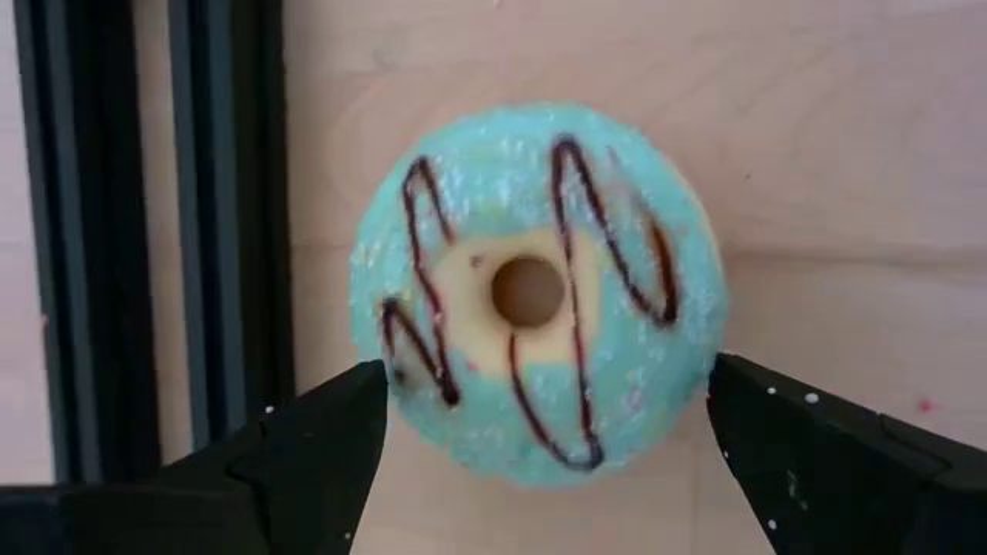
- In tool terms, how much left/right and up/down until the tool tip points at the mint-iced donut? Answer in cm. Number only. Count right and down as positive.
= (-0.3, -1.7)
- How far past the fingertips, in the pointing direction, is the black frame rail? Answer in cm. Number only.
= 4.2
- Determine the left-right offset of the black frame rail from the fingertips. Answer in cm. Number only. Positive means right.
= -9.1
